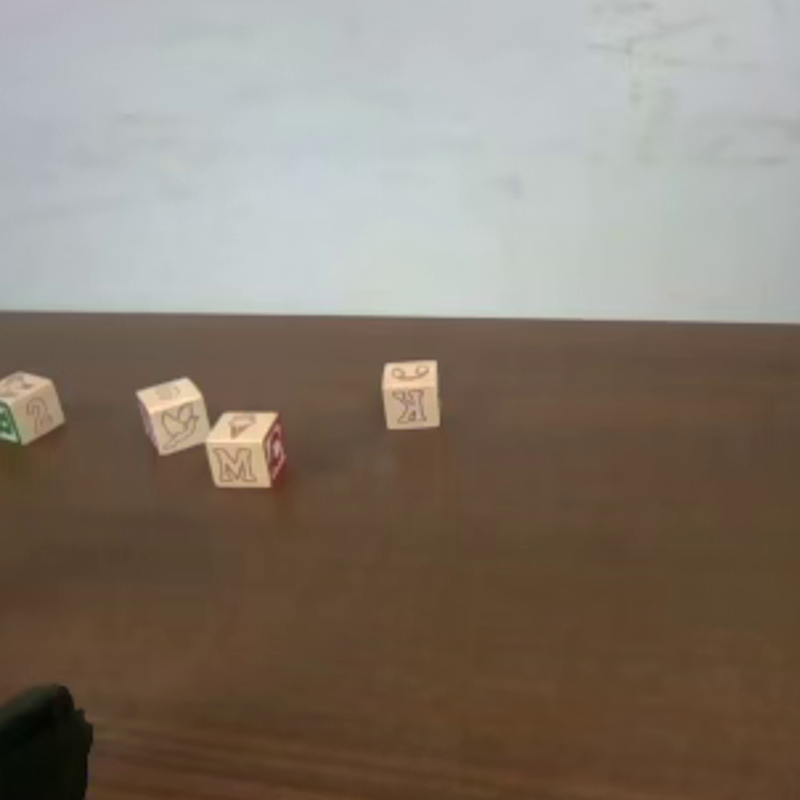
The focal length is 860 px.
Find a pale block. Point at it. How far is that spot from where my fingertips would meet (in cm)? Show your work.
Where the fingertips would meet: at (488, 733), depth ≈ 9.5 cm
Pale block: at (17, 398), depth ≈ 48.8 cm
Ahead = object depth − fingertip depth = 48.8 − 9.5 = 39.3 cm
Right of the fingertips ≈ -27.0 cm
Down from the fingertips ≈ -4.6 cm
Straight-line distance = √(ahead² + right² + down²) = √(39.3² + (-27.0)² + (-4.6)²) = 47.9 cm
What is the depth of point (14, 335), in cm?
64.5
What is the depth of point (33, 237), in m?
0.654
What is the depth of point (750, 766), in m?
0.290
